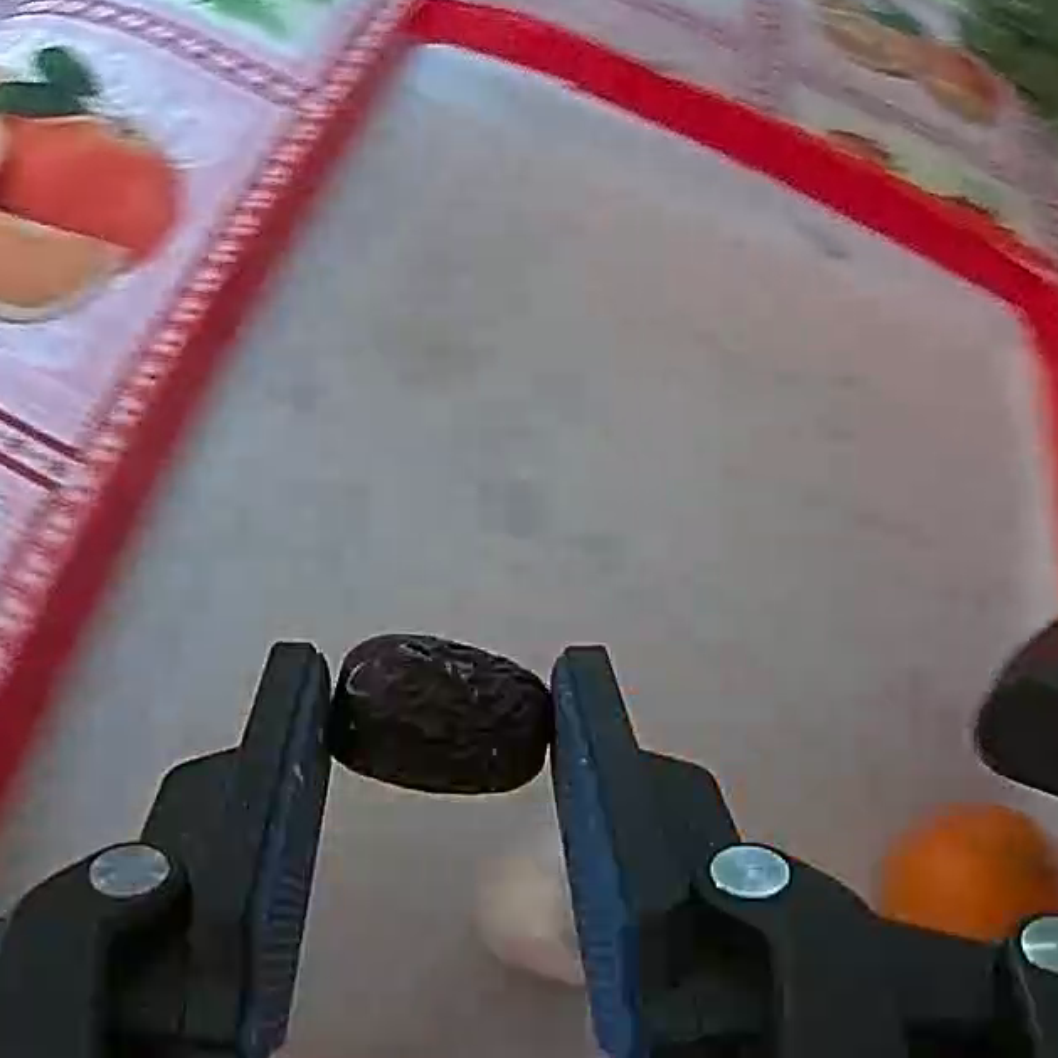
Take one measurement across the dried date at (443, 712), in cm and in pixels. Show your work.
Actual size ~ 1.8 cm
Edges: (430, 794), (455, 641)
Size in the image = sqrt((455 - 430)**2 + (794 - 641)**2) = 155 px
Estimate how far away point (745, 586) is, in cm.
20.3
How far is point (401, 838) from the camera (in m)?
0.159
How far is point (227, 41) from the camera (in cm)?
26.0
